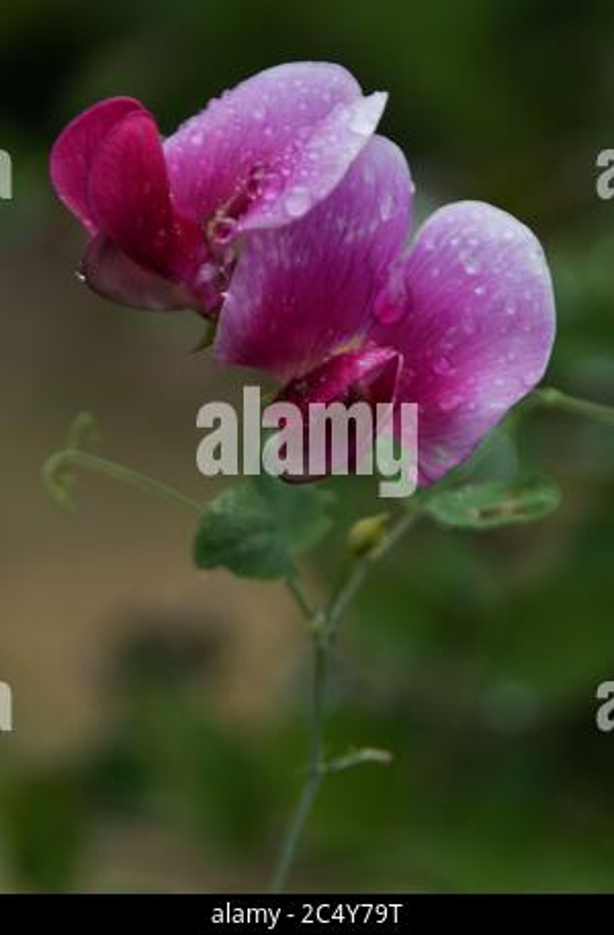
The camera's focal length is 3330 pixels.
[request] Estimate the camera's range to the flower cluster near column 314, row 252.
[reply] That's 307 millimeters.
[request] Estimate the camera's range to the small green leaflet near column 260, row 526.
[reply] That's 349 millimeters.
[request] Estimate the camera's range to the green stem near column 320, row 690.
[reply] That's 341 millimeters.
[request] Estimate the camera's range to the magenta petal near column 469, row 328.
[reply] That's 308 millimeters.
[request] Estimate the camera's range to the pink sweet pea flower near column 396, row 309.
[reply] That's 313 millimeters.
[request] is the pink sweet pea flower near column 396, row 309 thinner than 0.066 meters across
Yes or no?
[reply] Yes.
